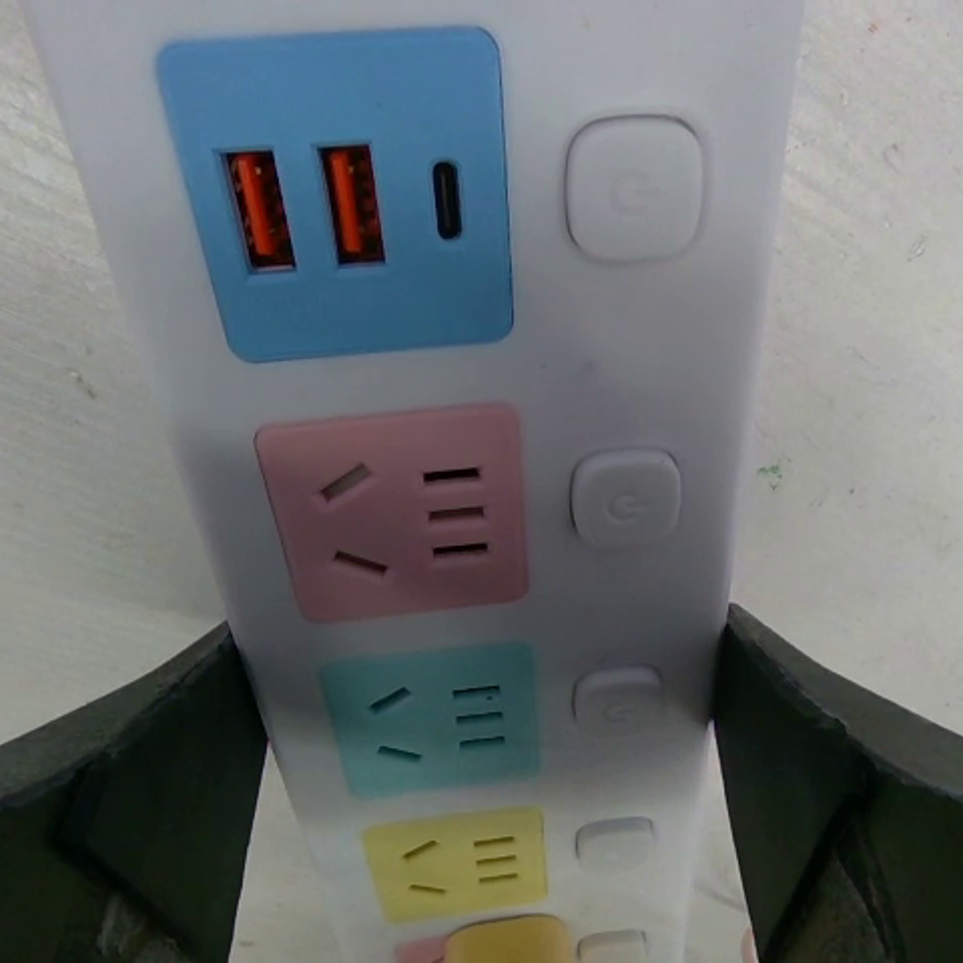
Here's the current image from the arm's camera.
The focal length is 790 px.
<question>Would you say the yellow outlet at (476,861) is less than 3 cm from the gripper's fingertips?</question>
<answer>No.</answer>
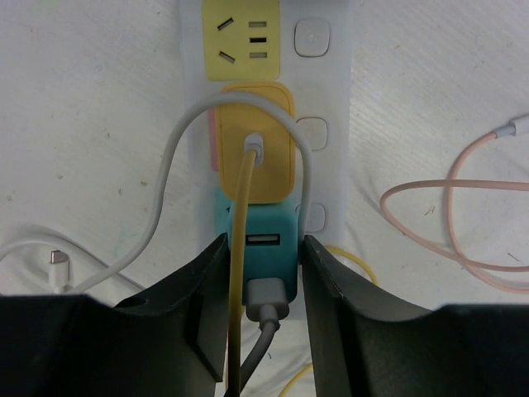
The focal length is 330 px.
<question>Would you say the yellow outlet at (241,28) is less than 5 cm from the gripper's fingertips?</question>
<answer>No.</answer>
